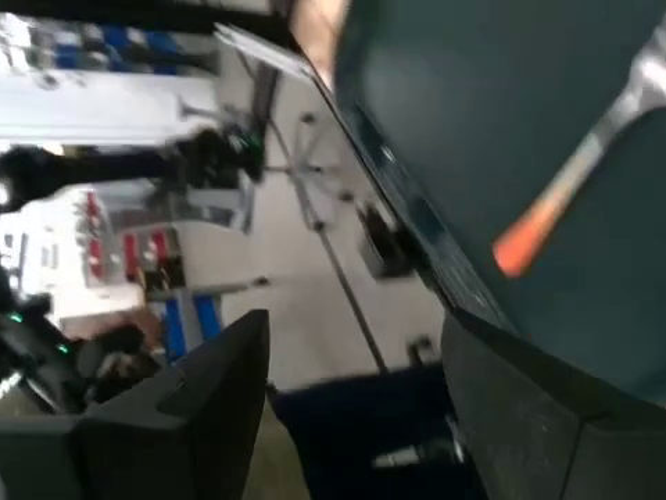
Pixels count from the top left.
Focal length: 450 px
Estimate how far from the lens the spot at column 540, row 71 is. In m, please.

Estimated at 0.307 m.

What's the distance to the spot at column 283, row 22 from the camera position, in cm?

It's 71.0 cm away.

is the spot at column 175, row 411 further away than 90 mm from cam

no

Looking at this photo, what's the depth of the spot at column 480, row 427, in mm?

The camera is 86 mm from the spot at column 480, row 427.

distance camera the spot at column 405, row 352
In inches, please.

82.6 in or so.

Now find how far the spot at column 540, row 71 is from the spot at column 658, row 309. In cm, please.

About 16.6 cm.

